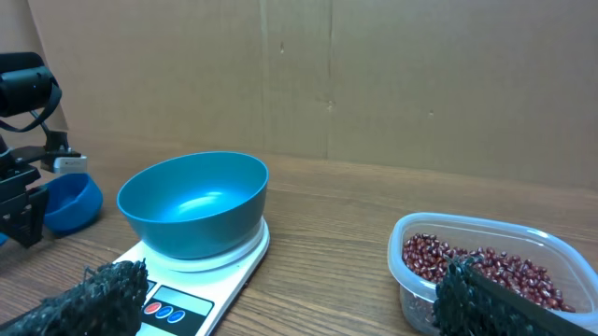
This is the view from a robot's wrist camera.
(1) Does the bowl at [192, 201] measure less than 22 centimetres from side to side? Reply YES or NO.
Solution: YES
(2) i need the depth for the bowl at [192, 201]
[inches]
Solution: 16.6 inches
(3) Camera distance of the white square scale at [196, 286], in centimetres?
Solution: 31.1 centimetres
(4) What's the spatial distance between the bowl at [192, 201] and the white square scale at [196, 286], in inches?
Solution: 5.5 inches
